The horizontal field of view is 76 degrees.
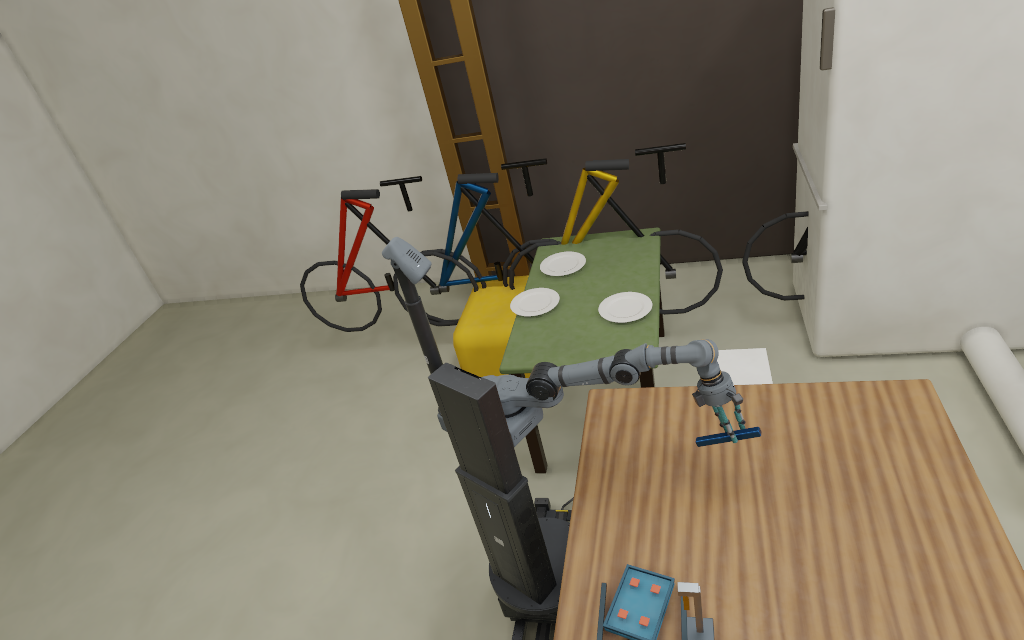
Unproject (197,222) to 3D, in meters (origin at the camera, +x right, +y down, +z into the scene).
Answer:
(-2.637, -0.817, 5.458)

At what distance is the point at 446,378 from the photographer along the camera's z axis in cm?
207.8

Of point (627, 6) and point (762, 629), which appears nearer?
point (762, 629)

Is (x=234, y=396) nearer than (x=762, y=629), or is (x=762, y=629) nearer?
(x=762, y=629)

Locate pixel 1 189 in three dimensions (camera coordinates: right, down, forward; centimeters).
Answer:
(-369.8, -94.5, 471.7)

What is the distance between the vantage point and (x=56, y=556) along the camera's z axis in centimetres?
364.6

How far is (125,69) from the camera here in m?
4.757

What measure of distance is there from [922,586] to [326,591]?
2.462m

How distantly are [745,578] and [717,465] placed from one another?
41.5 cm

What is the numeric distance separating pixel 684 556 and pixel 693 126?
308.3 cm

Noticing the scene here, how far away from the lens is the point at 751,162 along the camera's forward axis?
13.989 feet

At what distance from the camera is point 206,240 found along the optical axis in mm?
5553

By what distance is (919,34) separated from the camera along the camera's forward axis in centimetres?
266.2

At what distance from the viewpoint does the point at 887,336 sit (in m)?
3.502

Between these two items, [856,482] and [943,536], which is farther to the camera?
[856,482]

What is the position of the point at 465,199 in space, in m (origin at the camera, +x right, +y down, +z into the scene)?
(-0.313, -0.811, 4.380)

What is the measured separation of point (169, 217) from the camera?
548.3cm

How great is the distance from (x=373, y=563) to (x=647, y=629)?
5.913ft

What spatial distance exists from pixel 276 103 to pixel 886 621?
465.2 centimetres

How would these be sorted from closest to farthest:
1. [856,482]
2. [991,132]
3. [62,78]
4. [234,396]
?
[856,482] < [991,132] < [234,396] < [62,78]

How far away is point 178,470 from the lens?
404.4 centimetres

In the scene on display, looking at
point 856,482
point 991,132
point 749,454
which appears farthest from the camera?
point 991,132

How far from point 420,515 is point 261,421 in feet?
5.061
